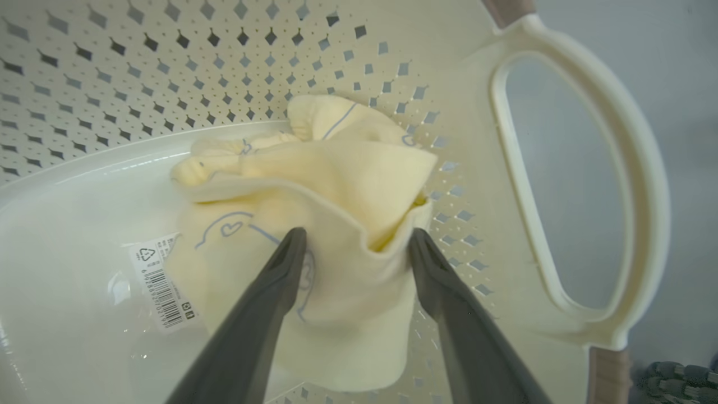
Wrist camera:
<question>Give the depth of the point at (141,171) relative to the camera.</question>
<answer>Around 168 mm.</answer>
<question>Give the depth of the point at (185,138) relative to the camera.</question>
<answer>Around 167 mm.</answer>
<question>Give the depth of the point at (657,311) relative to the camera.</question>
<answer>Around 392 mm.</answer>
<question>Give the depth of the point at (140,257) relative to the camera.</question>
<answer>Around 176 mm.</answer>
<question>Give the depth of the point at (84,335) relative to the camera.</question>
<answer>Around 160 mm.</answer>
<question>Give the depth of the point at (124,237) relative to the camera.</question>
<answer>Around 175 mm.</answer>
